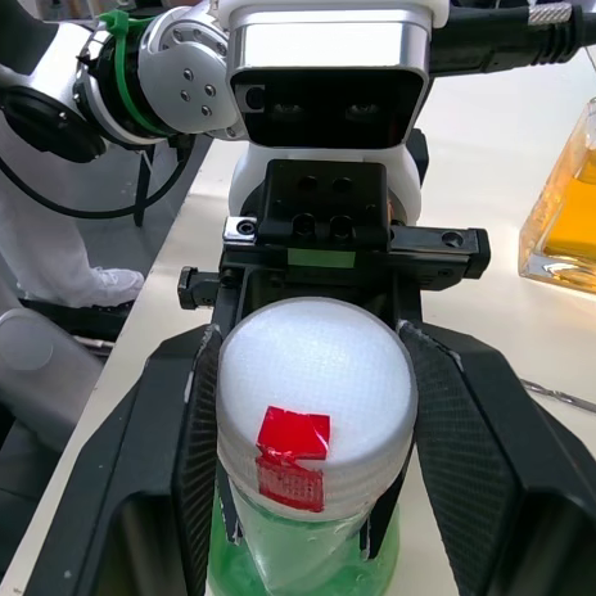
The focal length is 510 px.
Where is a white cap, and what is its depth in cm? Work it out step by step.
Pixel: (316, 356)
Edge pixels: (316, 298), (316, 519)
Size in pixels = 519 - 298 = 221 px
Physical size ≈ 4.2 cm
Distance from the camera = focal length * physical size / size in pixels = 510 * 4.2 / 221 = 9.7 cm
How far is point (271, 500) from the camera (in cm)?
8.8
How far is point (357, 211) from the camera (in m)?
0.13
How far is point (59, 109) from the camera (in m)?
0.27
